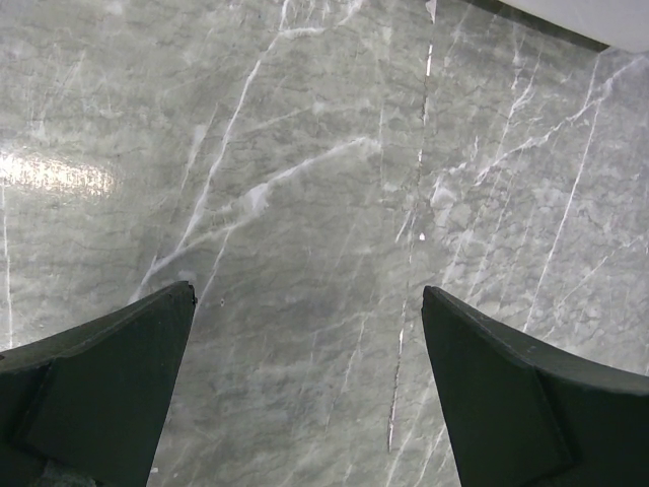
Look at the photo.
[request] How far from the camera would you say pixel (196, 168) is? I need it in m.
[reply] 0.203
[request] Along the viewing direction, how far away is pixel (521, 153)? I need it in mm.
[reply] 326
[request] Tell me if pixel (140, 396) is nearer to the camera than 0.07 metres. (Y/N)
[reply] N.
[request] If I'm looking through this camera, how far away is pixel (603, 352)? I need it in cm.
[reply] 39.7
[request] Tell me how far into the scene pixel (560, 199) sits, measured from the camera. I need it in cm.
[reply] 35.4
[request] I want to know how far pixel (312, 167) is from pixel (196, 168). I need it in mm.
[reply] 67
